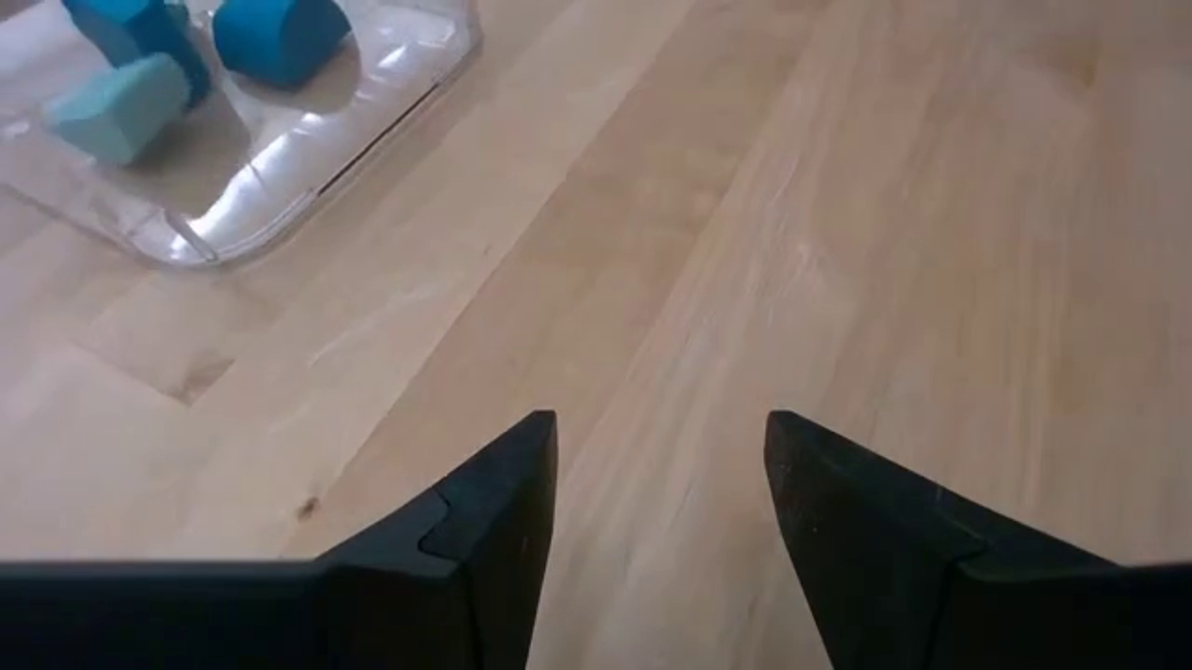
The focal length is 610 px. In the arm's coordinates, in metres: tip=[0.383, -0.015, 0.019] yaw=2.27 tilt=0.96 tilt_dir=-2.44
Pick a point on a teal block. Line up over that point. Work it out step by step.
Teal block: pixel (108, 118)
Where the gripper would land: (647, 497)
Error right in the picture: about -0.161 m
Error up in the picture: about 0.113 m
Picture right, in the arm's axes = (cos(yaw), sin(yaw)) = (cos(2.27), sin(2.27)) = (-0.644, 0.765)
Picture up, in the arm's axes = (-sin(yaw), cos(yaw)) = (-0.765, -0.644)
Move = error right * picture right + error up * picture up = -0.161 * (-0.644, 0.765) + 0.113 * (-0.765, -0.644) = (0.017, -0.196) m
Goal = tip + move = (0.383, -0.015) + (0.017, -0.196) = (0.400, -0.211) m
Length of the move = sqrt(0.017^2 + (-0.196)^2) = 0.197 m
Lined up already (within 0.02 m)? 0.197 >= 0.02, so no
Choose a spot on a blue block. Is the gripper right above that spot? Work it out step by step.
Blue block: pixel (280, 36)
Where the gripper would land: (647, 497)
Error right in the picture: about -0.121 m
Error up in the picture: about 0.157 m
Picture right, in the arm's axes = (cos(yaw), sin(yaw)) = (cos(2.27), sin(2.27)) = (-0.644, 0.765)
Picture up, in the arm's axes = (-sin(yaw), cos(yaw)) = (-0.765, -0.644)
Move = error right * picture right + error up * picture up = -0.121 * (-0.644, 0.765) + 0.157 * (-0.765, -0.644) = (-0.042, -0.194) m
Goal = tip + move = (0.383, -0.015) + (-0.042, -0.194) = (0.341, -0.209) m
Length of the move = sqrt((-0.042)^2 + (-0.194)^2) = 0.198 m
Lined up (within 0.02 m)? 0.198 >= 0.02, so no
